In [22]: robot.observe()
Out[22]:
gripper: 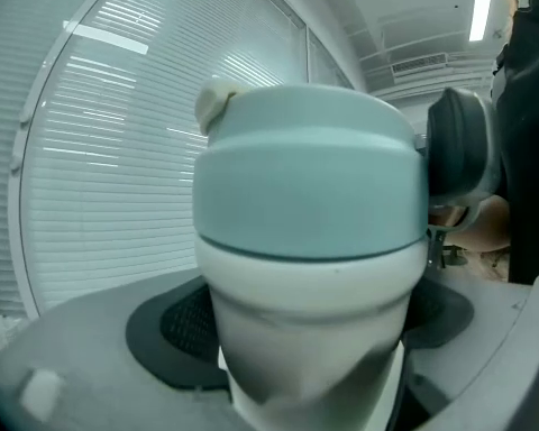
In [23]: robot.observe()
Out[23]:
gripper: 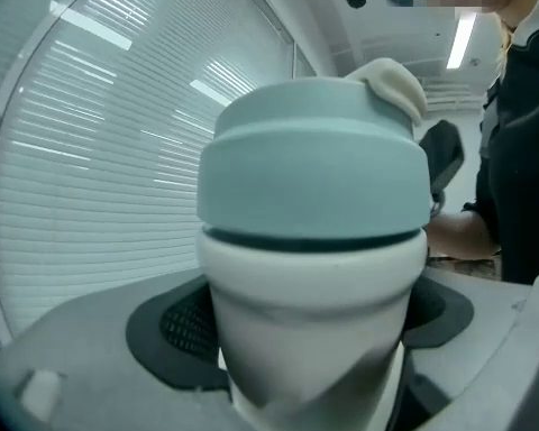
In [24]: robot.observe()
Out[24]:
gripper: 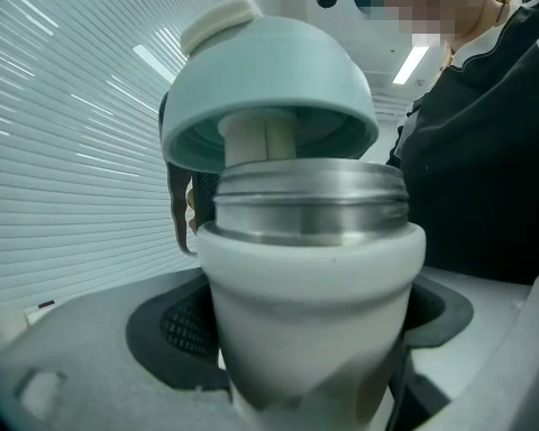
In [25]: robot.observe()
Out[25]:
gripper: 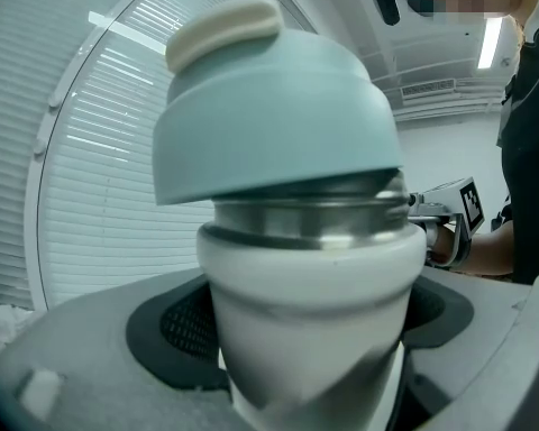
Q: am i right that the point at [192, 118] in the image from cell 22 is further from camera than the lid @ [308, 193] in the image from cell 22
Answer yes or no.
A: yes
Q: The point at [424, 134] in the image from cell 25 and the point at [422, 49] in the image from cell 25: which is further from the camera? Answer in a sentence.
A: The point at [424, 134] in the image from cell 25 lies farther out.
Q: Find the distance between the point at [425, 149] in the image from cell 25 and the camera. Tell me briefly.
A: About 1.960 meters from the camera.
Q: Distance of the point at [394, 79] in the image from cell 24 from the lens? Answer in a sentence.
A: The camera is 1.450 meters from the point at [394, 79] in the image from cell 24.
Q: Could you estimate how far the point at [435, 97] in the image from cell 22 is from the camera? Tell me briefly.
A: 1.542 meters, roughly.
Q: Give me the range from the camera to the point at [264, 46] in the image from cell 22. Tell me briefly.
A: Roughly 0.591 meters from the viewpoint.
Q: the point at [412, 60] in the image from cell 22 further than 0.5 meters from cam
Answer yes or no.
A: yes
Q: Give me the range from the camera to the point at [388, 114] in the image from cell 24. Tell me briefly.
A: Somewhere near 2.274 meters.
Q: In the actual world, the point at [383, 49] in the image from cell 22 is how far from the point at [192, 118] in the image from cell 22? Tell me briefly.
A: approx 2.948 meters
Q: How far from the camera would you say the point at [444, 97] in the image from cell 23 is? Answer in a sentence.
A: It's roughly 1.368 meters from the lens.
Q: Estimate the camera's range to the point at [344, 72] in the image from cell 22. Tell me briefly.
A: Around 1.253 meters.
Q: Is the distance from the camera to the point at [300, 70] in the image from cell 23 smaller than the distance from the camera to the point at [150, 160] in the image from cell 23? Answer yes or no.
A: no
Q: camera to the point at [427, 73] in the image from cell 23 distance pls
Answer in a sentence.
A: That's 1.381 meters.
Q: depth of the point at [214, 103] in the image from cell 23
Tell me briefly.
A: 0.518 meters.
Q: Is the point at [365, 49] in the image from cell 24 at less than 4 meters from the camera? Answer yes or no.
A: yes
